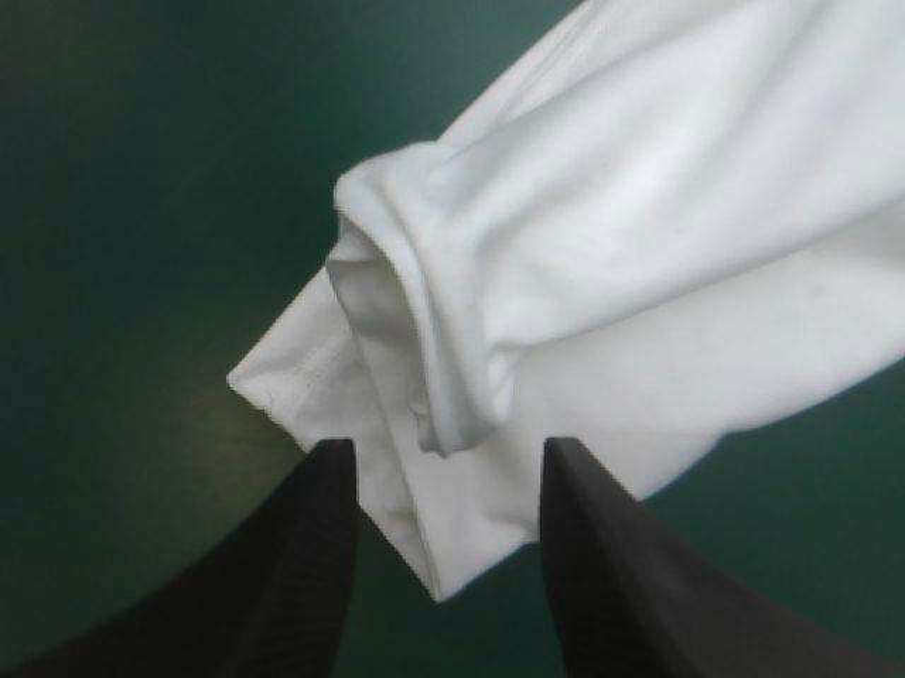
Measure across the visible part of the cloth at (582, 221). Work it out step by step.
Actual size ≈ 13.0 cm
Endpoints: (503, 75), (706, 450)
Size in pixels = sqrt((706 - 503)^2 + (450 - 75)^2) = 426 px
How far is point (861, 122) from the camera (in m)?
0.18
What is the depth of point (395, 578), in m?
0.23
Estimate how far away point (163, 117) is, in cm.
21.6
